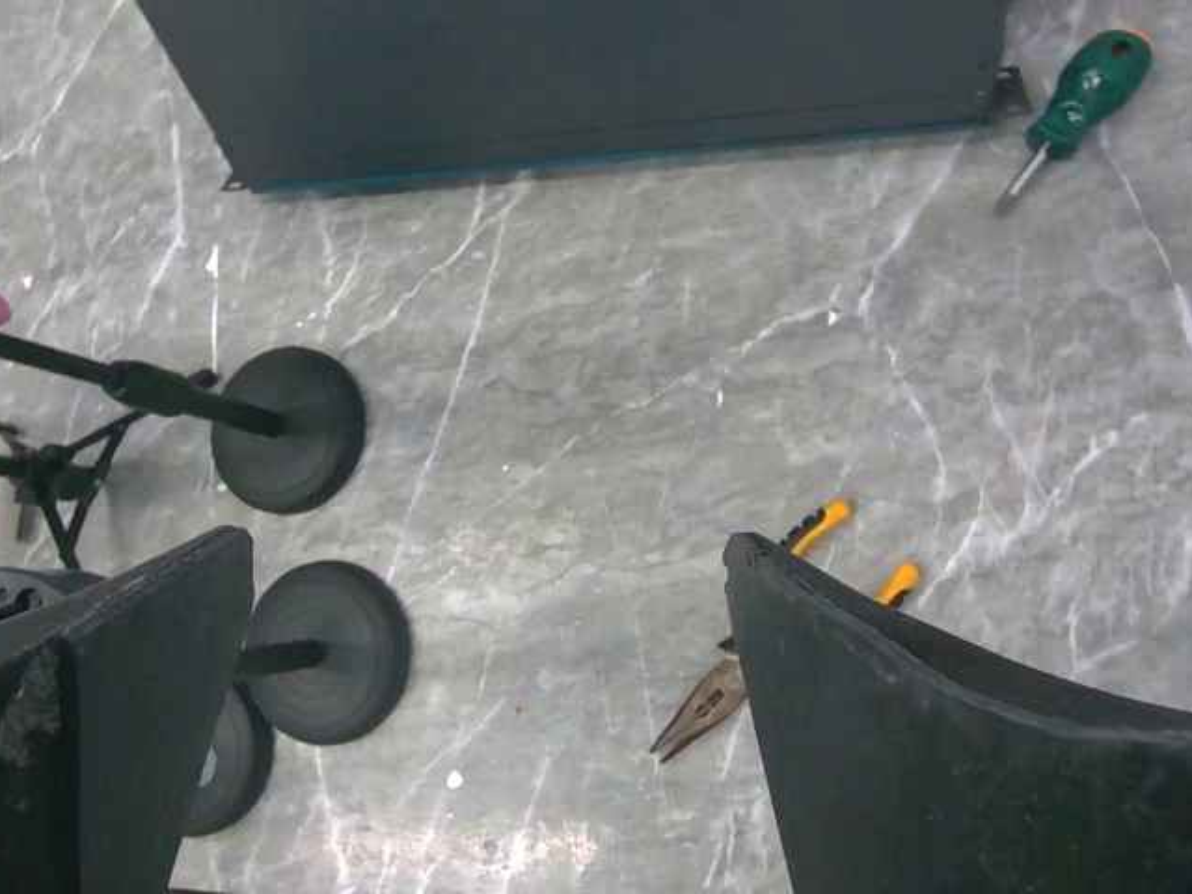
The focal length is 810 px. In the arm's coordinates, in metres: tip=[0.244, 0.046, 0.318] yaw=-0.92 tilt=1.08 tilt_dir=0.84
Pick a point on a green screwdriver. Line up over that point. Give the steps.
Green screwdriver: at (1081, 95)
Spot straight below the gripper: (697, 574)
Error right in the picture ~ 0.197 m
Error up in the picture ~ 0.228 m
Picture right, in the arm's axes = (cos(yaw), sin(yaw)) = (cos(-0.92), sin(-0.92)) = (0.606, -0.796)
Picture up, in the arm's axes = (-sin(yaw), cos(yaw)) = (0.796, 0.606)
Move = error right * picture right + error up * picture up = 0.197 * (0.606, -0.796) + 0.228 * (0.796, 0.606) = (0.301, -0.019) m
New position = tip + move = (0.244, 0.046) + (0.301, -0.019) = (0.545, 0.027) m
Length of the move = sqrt(0.301**2 + (-0.019)**2) = 0.302 m
Lined up before the move (within 0.02 m)? 0.302 >= 0.02, so no
